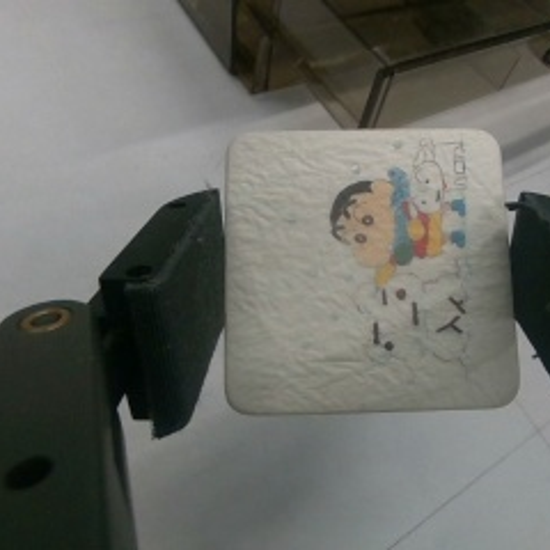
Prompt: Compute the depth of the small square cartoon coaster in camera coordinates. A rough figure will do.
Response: 10cm

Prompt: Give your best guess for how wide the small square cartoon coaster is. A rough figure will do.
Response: 6cm

